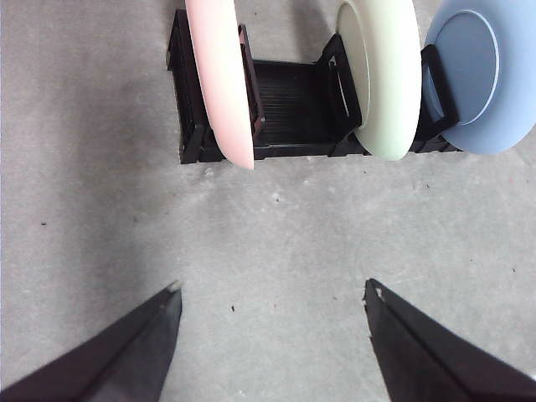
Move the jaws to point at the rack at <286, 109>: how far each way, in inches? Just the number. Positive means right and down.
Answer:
[0.5, -0.7]
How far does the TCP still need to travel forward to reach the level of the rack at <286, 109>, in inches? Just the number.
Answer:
13.6
